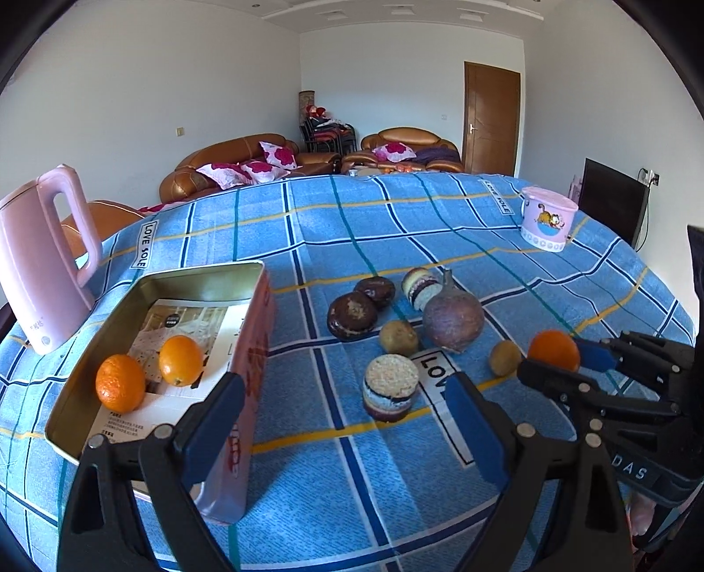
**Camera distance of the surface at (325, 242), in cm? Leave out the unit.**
33.3

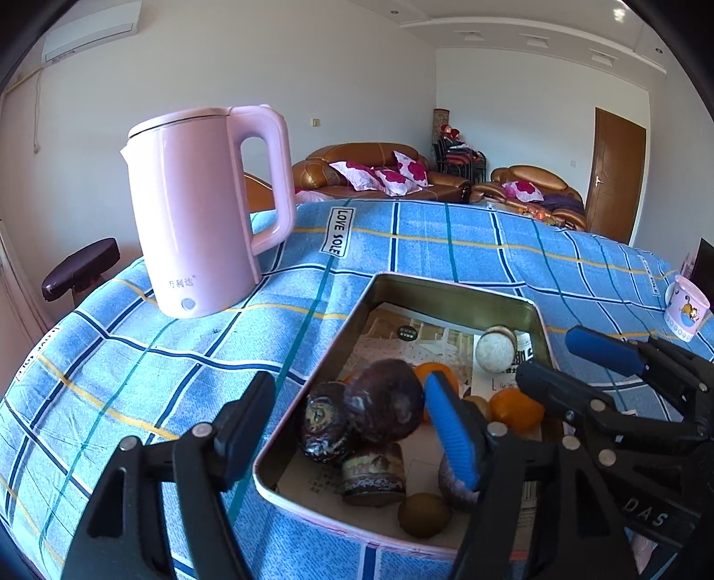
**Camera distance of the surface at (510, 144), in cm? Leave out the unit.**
296.4

